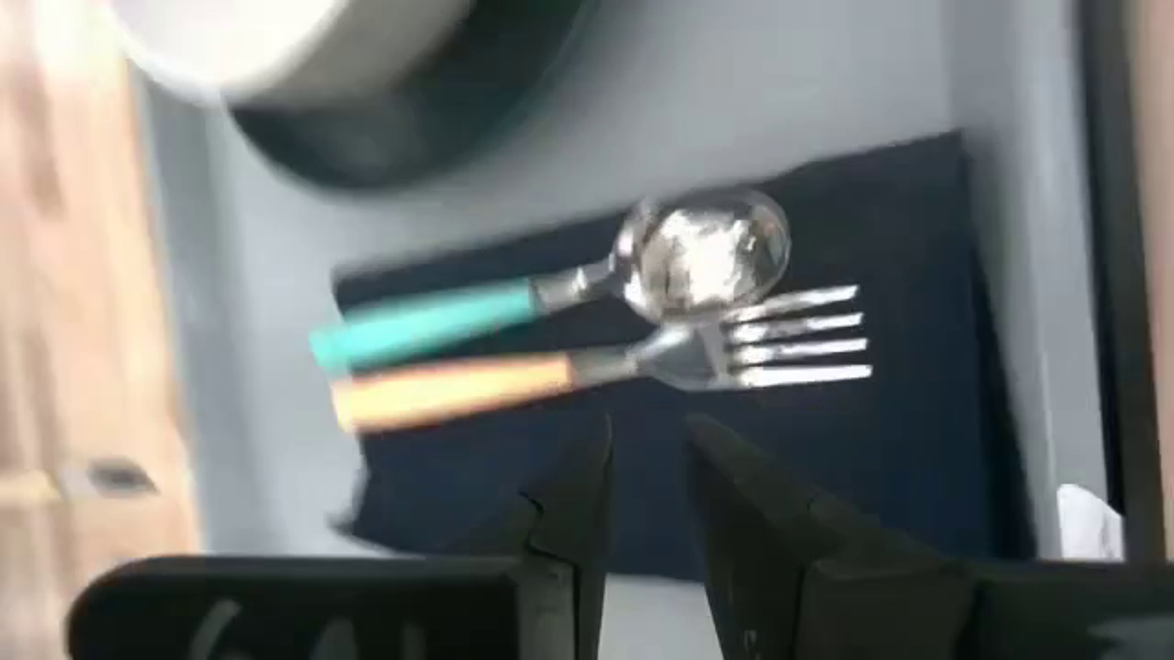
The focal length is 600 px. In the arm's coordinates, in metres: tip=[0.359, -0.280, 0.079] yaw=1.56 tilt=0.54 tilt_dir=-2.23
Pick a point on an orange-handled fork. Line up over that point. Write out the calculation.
Orange-handled fork: pixel (710, 356)
Where the gripper would land: (725, 390)
Error right in the image: about -0.004 m
Error up in the image: about 0.009 m
Image right, in the arm's axes = (cos(yaw), sin(yaw)) = (cos(1.56), sin(1.56)) = (0.011, 1.000)
Image up, in the arm's axes = (-sin(yaw), cos(yaw)) = (-1.000, 0.011)
Move = error right * image right + error up * image up = -0.004 * (0.011, 1.000) + 0.009 * (-1.000, 0.011) = (-0.009, -0.004) m
Target = tip + move = (0.359, -0.280) + (-0.009, -0.004) = (0.350, -0.284) m
Length of the move = sqrt((-0.009)^2 + (-0.004)^2) = 0.010 m
Lined up already (within 0.02 m)? 0.010 < 0.02, so yes
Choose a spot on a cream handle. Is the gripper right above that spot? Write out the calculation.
Cream handle: pixel (430, 393)
Where the gripper would land: (725, 390)
Error right in the image: about -0.106 m
Error up in the image: about -0.008 m
Image right, in the arm's axes = (cos(yaw), sin(yaw)) = (cos(1.56), sin(1.56)) = (0.011, 1.000)
Image up, in the arm's axes = (-sin(yaw), cos(yaw)) = (-1.000, 0.011)
Move = error right * image right + error up * image up = -0.106 * (0.011, 1.000) + (-0.008) * (-1.000, 0.011) = (0.007, -0.106) m
Target = tip + move = (0.359, -0.280) + (0.007, -0.106) = (0.366, -0.386) m
Length of the move = sqrt(0.007^2 + (-0.106)^2) = 0.106 m
Lined up (within 0.02 m)? 0.106 >= 0.02, so no
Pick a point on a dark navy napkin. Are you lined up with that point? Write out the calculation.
Dark navy napkin: pixel (883, 437)
Where the gripper would land: (725, 390)
Error right in the image: about 0.040 m
Error up in the image: about -0.010 m
Image right, in the arm's axes = (cos(yaw), sin(yaw)) = (cos(1.56), sin(1.56)) = (0.011, 1.000)
Image up, in the arm's axes = (-sin(yaw), cos(yaw)) = (-1.000, 0.011)
Move = error right * image right + error up * image up = 0.040 * (0.011, 1.000) + (-0.010) * (-1.000, 0.011) = (0.010, 0.040) m
Target = tip + move = (0.359, -0.280) + (0.010, 0.040) = (0.369, -0.240) m
Length of the move = sqrt(0.010^2 + 0.040^2) = 0.041 m
Lined up (within 0.02 m)? 0.041 >= 0.02, so no
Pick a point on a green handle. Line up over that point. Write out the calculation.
Green handle: pixel (397, 330)
Where the gripper would land: (725, 390)
Error right in the image: about -0.122 m
Error up in the image: about 0.015 m
Image right, in the arm's axes = (cos(yaw), sin(yaw)) = (cos(1.56), sin(1.56)) = (0.011, 1.000)
Image up, in the arm's axes = (-sin(yaw), cos(yaw)) = (-1.000, 0.011)
Move = error right * image right + error up * image up = -0.122 * (0.011, 1.000) + 0.015 * (-1.000, 0.011) = (-0.016, -0.122) m
Target = tip + move = (0.359, -0.280) + (-0.016, -0.122) = (0.343, -0.402) m
Length of the move = sqrt((-0.016)^2 + (-0.122)^2) = 0.123 m
Lined up already (within 0.02 m)? 0.123 >= 0.02, so no
